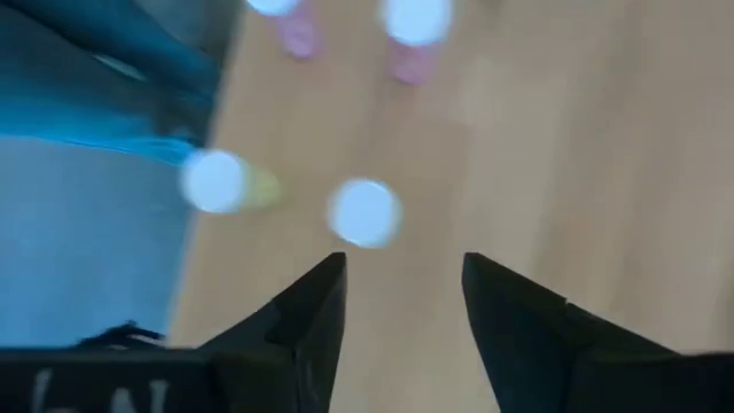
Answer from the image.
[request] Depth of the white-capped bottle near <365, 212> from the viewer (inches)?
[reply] 5.9 in.
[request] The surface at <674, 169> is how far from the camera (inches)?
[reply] 13.1 in.
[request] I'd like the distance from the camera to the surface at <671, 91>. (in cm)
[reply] 33.4 cm.
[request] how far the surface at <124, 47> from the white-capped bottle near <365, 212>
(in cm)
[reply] 77.0 cm.
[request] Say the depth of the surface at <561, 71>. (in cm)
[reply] 20.3 cm.
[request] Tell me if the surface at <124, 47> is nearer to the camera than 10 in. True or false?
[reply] False.
